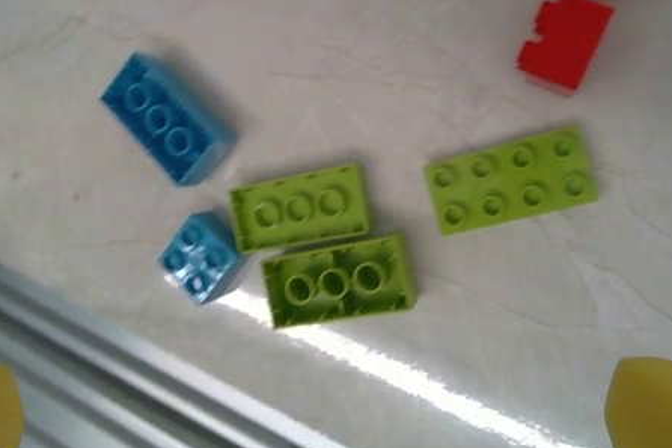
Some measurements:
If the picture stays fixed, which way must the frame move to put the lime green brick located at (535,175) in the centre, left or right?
right

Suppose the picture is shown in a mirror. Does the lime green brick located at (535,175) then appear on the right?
no

